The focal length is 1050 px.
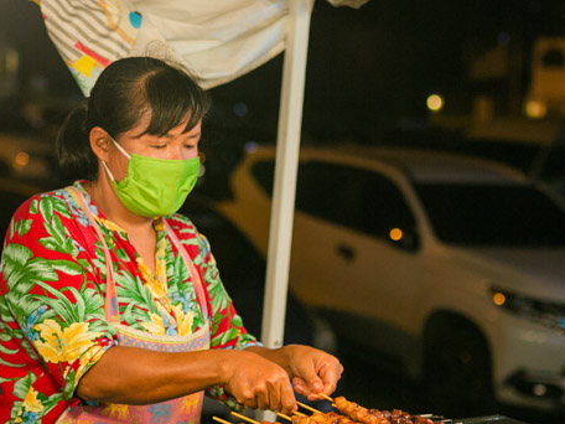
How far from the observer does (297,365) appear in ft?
11.7

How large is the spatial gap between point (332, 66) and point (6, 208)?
19416 mm

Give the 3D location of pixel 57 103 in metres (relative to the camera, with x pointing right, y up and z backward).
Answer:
(-5.38, 2.56, -25.87)

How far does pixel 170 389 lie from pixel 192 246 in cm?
90

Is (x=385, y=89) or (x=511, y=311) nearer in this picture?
(x=511, y=311)

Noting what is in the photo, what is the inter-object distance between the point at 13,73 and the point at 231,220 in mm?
20995

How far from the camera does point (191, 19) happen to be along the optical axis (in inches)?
209

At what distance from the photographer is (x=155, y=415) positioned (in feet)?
12.0

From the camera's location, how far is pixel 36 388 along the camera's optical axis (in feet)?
11.8

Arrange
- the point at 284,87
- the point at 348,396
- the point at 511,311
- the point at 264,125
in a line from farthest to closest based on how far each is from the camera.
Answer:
the point at 264,125, the point at 348,396, the point at 511,311, the point at 284,87

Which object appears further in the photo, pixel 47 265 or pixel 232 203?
pixel 232 203

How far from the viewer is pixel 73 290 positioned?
346 cm

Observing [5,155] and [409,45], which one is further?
[409,45]

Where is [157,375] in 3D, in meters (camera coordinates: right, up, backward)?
(-0.38, -0.50, -3.23)

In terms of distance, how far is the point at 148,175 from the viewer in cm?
368

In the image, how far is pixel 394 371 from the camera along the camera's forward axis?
11434 mm

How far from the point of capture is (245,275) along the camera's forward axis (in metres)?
14.1

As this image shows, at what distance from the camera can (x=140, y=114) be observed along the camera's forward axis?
12.2 ft

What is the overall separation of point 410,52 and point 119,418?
29621 mm

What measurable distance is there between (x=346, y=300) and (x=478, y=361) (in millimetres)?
1934

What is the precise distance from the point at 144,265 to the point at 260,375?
2.66ft

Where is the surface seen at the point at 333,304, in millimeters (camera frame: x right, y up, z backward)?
(581, -1043, -11784)

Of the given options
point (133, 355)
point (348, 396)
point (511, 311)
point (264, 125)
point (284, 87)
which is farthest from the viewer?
point (264, 125)
